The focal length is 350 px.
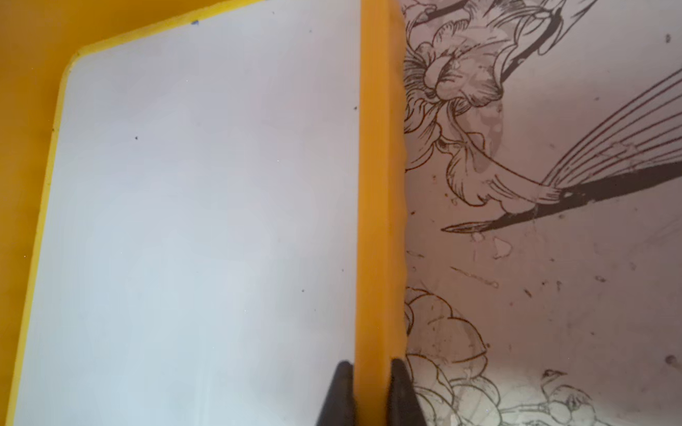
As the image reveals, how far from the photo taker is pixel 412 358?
14.9 cm

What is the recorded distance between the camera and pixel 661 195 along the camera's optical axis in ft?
0.37

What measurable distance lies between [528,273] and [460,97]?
2.89 inches

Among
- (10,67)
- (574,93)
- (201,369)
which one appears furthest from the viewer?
(10,67)

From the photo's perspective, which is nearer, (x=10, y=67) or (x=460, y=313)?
(x=460, y=313)

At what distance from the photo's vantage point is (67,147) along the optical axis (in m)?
0.22

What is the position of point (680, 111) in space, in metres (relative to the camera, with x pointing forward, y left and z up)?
(0.111, -0.119, 0.033)

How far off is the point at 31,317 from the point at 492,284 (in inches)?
9.60

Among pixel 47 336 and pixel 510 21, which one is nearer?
pixel 510 21

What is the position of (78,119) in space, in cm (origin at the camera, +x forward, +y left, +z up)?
(21.6, 15.4, 5.2)

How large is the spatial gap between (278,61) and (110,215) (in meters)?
0.12

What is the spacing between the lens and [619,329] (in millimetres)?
117

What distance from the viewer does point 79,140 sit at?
0.700ft

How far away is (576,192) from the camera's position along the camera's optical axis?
12.5 cm

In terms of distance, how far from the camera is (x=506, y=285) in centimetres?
13.4

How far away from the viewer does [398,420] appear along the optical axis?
0.244ft

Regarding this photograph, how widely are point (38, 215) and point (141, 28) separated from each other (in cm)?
11.8

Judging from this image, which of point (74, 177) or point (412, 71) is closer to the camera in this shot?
point (412, 71)

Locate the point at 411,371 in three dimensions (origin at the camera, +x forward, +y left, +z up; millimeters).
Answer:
(149, -30, -61)

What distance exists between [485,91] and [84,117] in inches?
8.80

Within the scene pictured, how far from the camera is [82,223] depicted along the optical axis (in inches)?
7.99

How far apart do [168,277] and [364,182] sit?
0.12 metres

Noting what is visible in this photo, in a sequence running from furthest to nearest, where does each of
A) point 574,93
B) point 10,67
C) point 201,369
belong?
point 10,67
point 201,369
point 574,93
